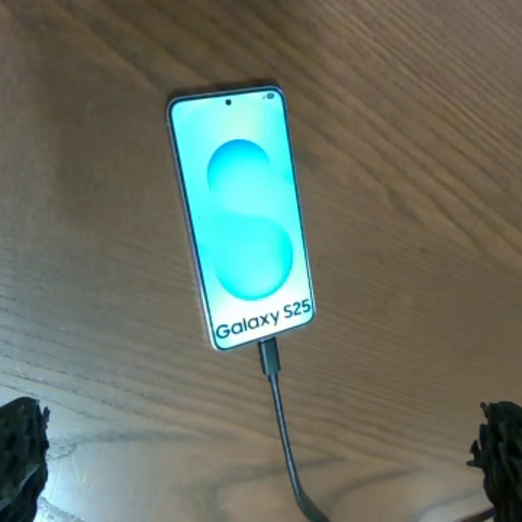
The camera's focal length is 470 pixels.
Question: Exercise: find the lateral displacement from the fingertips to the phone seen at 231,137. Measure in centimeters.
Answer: I'd say 1.7 cm to the left.

